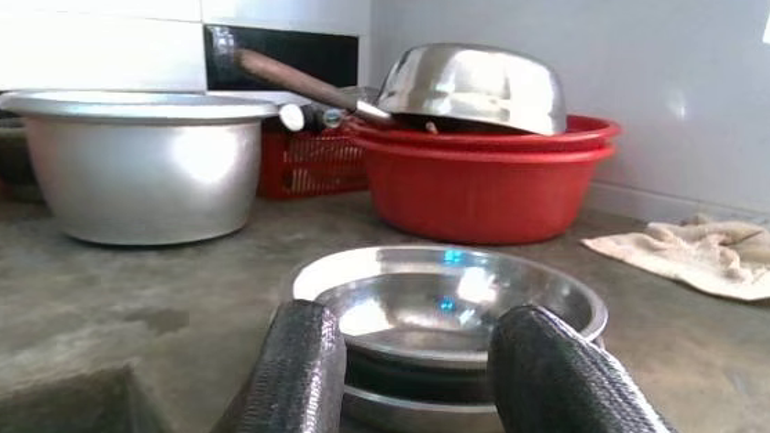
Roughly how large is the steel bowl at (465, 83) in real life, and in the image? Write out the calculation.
Physical size ≈ 17.3 cm
Edges: (388, 73), (562, 97)
Apparent size = √((562 - 388)² + (97 - 73)²) = 176 px
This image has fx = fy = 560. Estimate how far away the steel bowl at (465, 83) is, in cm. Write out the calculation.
Depth = focal length · physical size / apparent size = 560 · 17.3 / 176 = 55.0 cm
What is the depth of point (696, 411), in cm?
28.5
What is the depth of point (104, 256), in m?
0.477
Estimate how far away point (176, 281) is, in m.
0.428
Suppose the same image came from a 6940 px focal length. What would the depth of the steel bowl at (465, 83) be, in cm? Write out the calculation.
Depth = focal length · physical size / apparent size = 6940 · 17.3 / 176 = 682.2 cm
